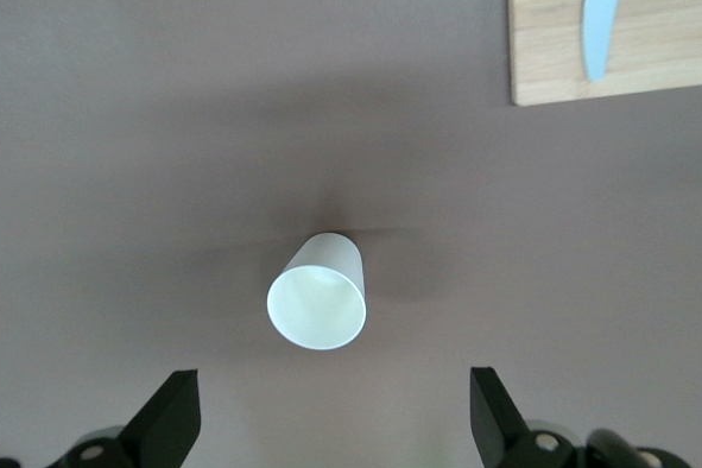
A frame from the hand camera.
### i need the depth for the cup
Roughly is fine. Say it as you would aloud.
fifteen inches

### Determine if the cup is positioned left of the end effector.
yes

